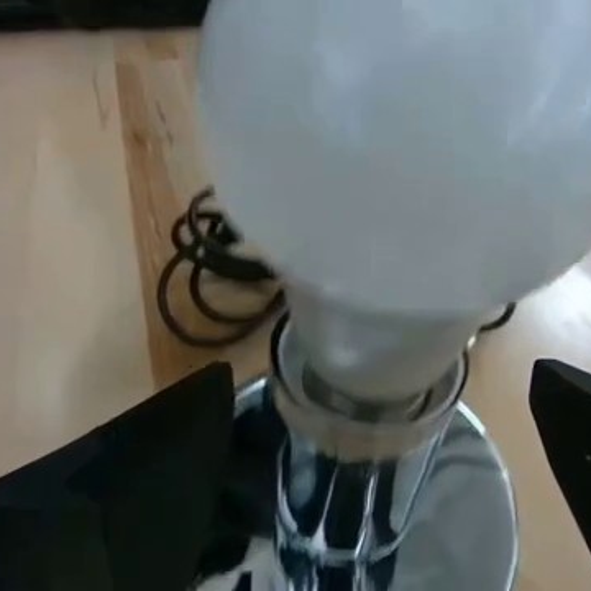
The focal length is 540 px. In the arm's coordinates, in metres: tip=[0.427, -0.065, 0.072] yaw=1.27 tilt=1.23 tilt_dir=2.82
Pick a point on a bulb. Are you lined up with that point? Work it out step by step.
Bulb: at (432, 125)
Going straight down, the gripper lands at: (368, 552)
Gap right in the picture ~ -0.006 m (as if seen from straight overhead; perspective puts the point's pixel right of the landing spot)
Gap up in the picture ~ -0.015 m (as if seen from straight overhead; perspective puts the point's pixel above the landing spot)
Picture right, in the arm's axes = (cos(yaw), sin(yaw)) = (cos(1.27), sin(1.27)) = (0.296, 0.955)
Picture up, in the arm's axes = (-sin(yaw), cos(yaw)) = (-0.955, 0.296)
Move = gap right * picture right + gap up * picture up = -0.006 * (0.296, 0.955) + (-0.015) * (-0.955, 0.296) = (0.013, -0.010) m
Target = tip + move = (0.427, -0.065) + (0.013, -0.010) = (0.440, -0.075) m
Distance to move = sqrt(0.013**2 + (-0.010)**2) = 0.016 m
Lined up (within 0.02 m)? 0.016 < 0.02, so yes
